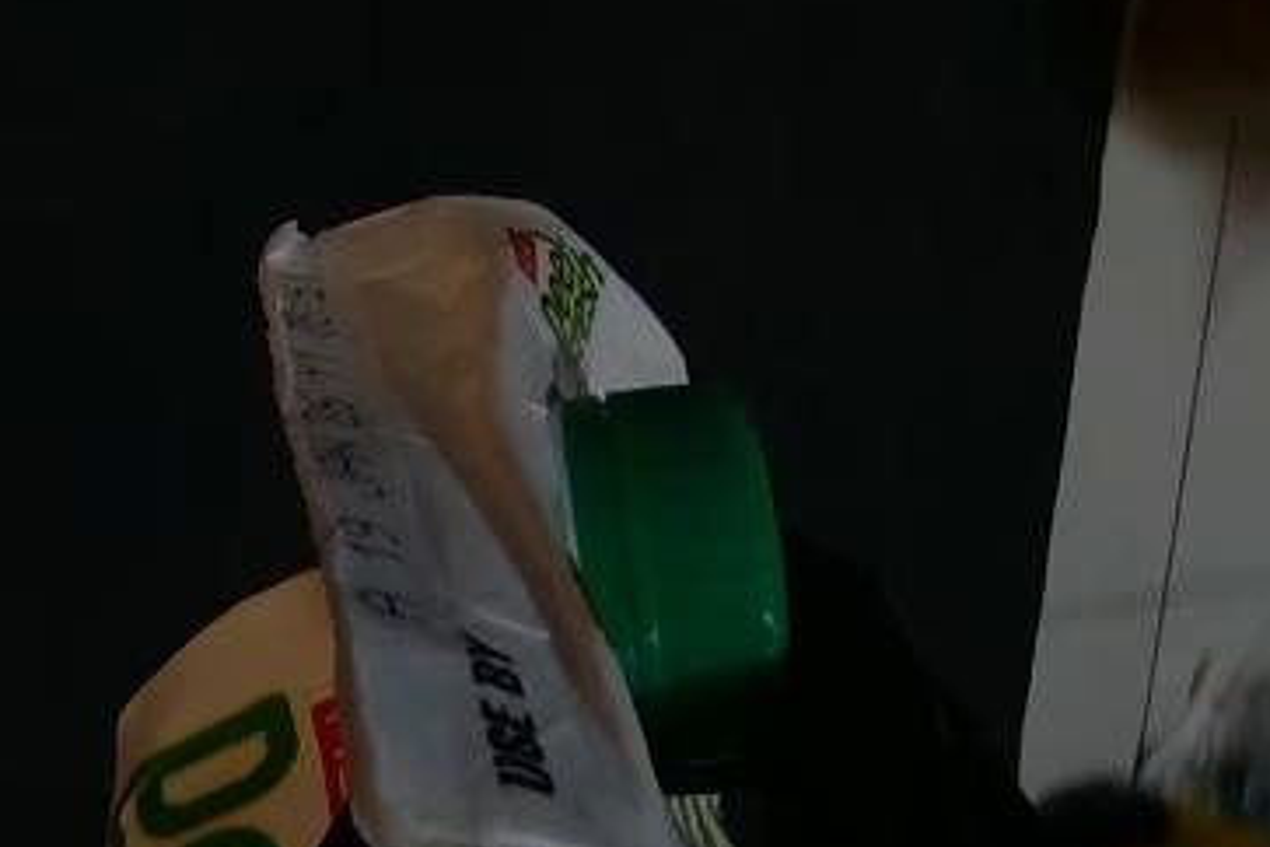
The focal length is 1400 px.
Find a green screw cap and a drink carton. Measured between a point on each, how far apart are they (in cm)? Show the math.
Green screw cap: at (659, 544), depth: about 8.4 cm
Drink carton: at (435, 582), depth: about 7.4 cm
Gap in the image plane: about 1.3 cm
Depth gap = 8.4 - 7.4 = 1.0 cm
Total distance = sqrt(gap in the image plane^2 + depth gap^2) = sqrt(1.3^2 + 1.0^2) = 1.6 cm
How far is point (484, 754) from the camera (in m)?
0.07
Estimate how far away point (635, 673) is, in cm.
8.1
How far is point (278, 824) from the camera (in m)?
0.12
